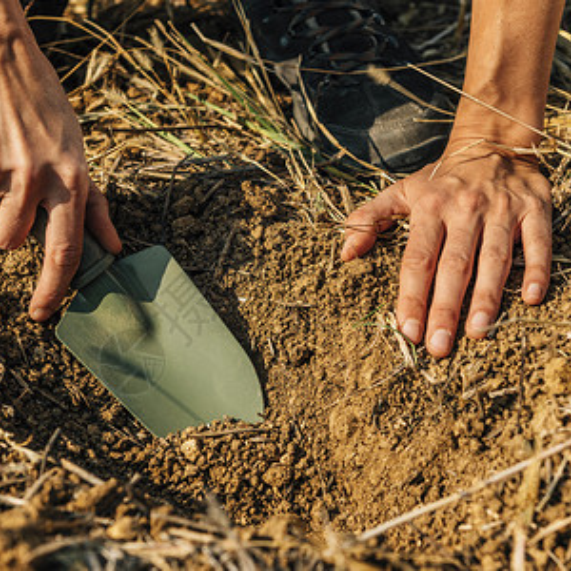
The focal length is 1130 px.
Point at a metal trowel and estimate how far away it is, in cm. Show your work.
Pixel: (155, 341)
Edge pixels: (35, 225), (257, 421)
Span in pixels = √((257 − 35)² + (421 − 225)²) = 296 px
Actual span ≈ 19.0 cm
Distance = focal length × actual span / span in pixels = 1130 × 19.0 / 296 = 72.5 cm
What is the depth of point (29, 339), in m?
0.722
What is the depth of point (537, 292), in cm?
66.4
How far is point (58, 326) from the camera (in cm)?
71.3
